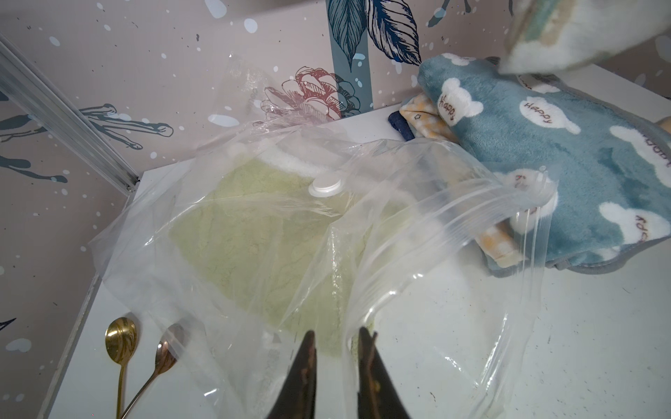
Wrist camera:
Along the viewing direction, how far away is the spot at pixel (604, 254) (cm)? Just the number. 22.9
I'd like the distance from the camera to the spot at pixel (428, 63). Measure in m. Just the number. 0.382
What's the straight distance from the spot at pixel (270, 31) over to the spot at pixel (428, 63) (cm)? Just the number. 31.3
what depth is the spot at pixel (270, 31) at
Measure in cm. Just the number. 46.9
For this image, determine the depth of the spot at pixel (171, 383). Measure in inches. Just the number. 11.5
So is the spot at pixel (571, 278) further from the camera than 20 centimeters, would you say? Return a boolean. true
